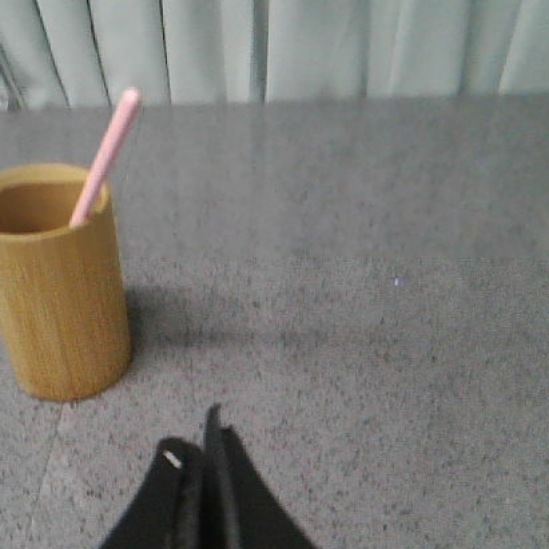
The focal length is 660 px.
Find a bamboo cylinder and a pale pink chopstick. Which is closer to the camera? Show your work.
Bamboo cylinder: at (47, 279), depth ≈ 35.2 cm
Pale pink chopstick: at (106, 159), depth ≈ 30.9 cm
Depths: 30.9 < 35.2
Answer: pale pink chopstick
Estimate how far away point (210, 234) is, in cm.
55.2
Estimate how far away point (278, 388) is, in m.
0.418
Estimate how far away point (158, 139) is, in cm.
69.2
